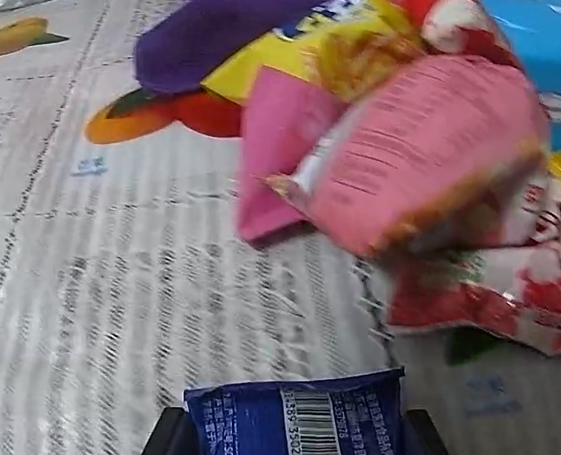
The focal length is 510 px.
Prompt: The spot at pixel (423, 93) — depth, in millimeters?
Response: The spot at pixel (423, 93) sits about 118 millimeters away.

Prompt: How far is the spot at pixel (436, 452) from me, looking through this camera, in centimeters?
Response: 8.5 centimeters or so.

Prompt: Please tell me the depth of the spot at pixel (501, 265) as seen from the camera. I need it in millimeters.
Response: Maybe 137 millimeters.

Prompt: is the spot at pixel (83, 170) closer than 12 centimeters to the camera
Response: no

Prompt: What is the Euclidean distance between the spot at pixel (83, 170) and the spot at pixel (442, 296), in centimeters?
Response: Looks like 14.8 centimeters.

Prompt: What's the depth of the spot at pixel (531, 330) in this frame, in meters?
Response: About 0.133 meters.

